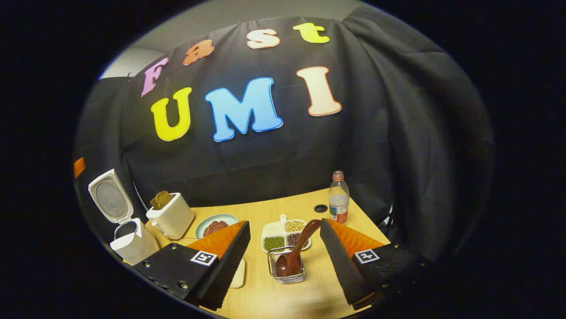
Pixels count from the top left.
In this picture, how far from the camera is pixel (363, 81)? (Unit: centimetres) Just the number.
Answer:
55.4
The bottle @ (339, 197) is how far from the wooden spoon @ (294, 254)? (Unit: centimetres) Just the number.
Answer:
21.3
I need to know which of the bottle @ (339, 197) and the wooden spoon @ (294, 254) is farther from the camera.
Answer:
bottle
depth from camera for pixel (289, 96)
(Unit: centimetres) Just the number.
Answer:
61.7
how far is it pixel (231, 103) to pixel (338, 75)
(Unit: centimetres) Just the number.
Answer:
58.2
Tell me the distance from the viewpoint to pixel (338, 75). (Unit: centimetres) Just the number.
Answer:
58.7
